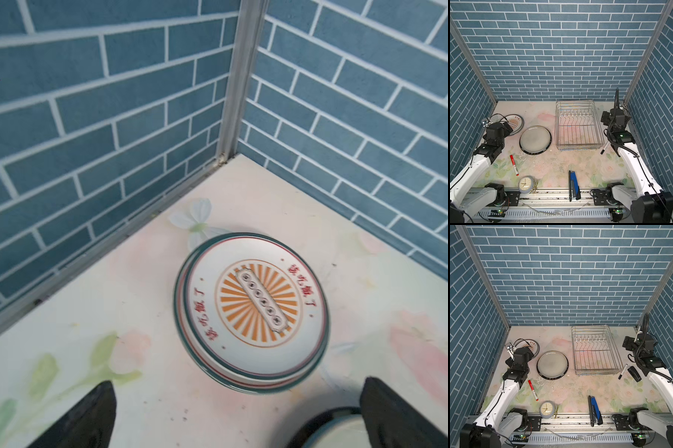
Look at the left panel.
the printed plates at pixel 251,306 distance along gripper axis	17.9 centimeters
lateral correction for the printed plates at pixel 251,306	right
